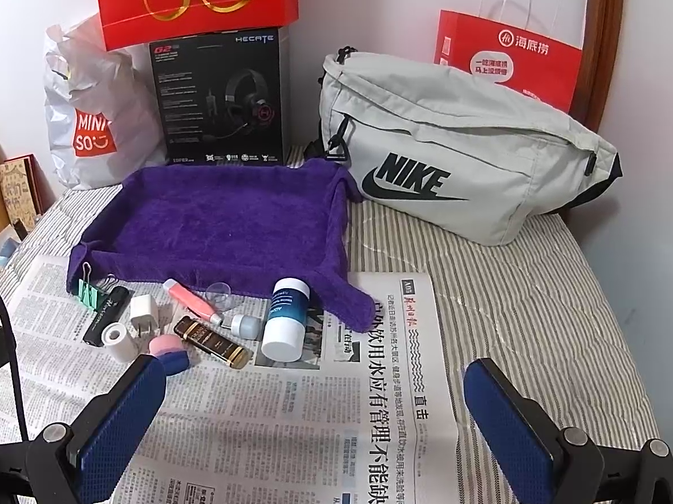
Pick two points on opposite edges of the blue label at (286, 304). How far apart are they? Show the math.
True size ≈ 3.4 cm
Endpoints: (270, 303), (306, 307)
Size in pixels = sqrt((306 - 270)^2 + (307 - 303)^2) = 36 px
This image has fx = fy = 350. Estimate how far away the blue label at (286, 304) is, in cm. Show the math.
Distance = focal length * true size / size in pixels = 350 * 3.4 / 36 = 33.1 cm
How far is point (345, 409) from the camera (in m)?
0.272
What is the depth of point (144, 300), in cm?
33.2
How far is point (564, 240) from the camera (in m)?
0.439
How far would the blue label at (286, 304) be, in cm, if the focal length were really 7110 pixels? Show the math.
Distance = focal length * true size / size in pixels = 7110 * 3.4 / 36 = 671.5 cm
